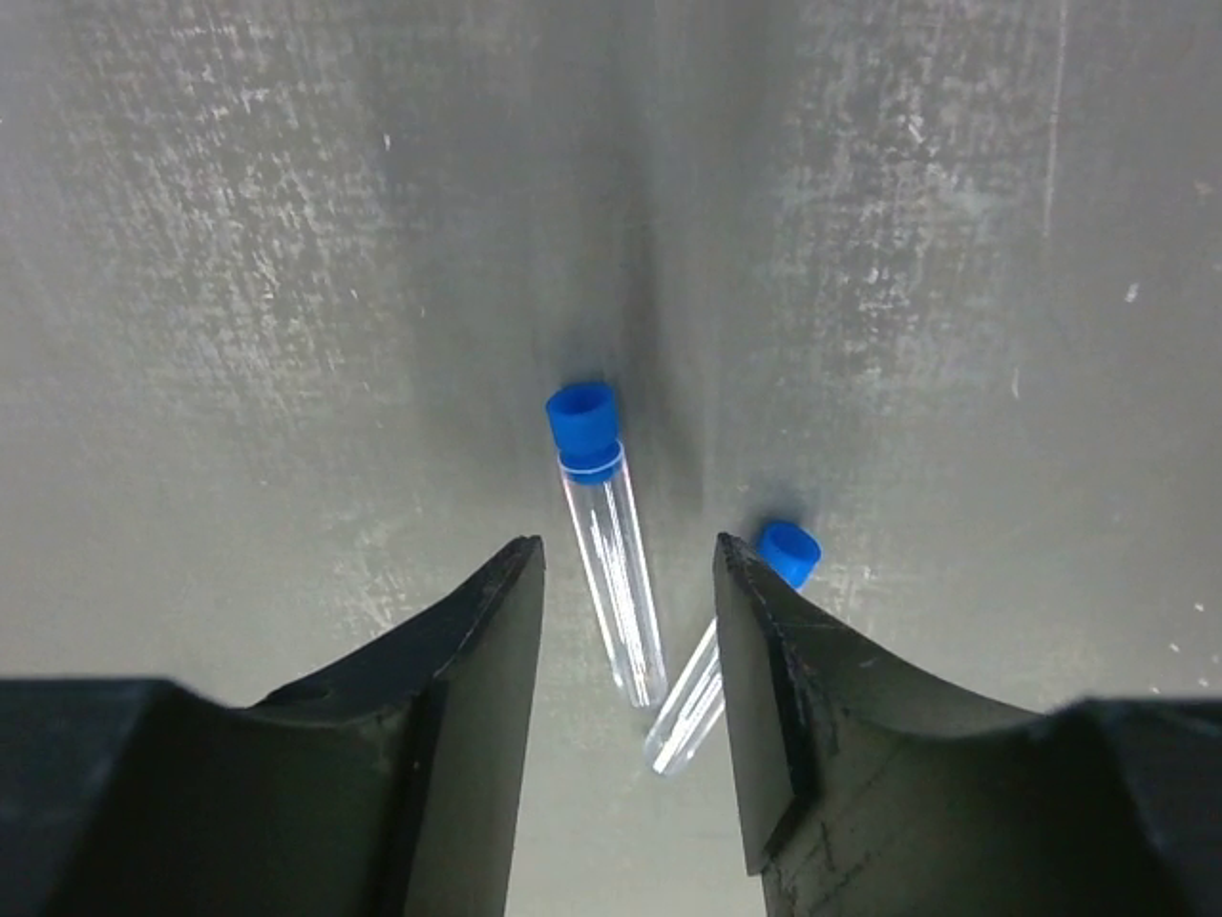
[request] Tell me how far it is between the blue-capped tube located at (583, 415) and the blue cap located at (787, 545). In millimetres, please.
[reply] 53 mm
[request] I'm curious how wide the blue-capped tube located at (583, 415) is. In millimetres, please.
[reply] 14 mm
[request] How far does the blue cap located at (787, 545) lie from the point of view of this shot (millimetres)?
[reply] 156 mm
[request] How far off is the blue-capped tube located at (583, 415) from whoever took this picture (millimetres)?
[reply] 137 mm
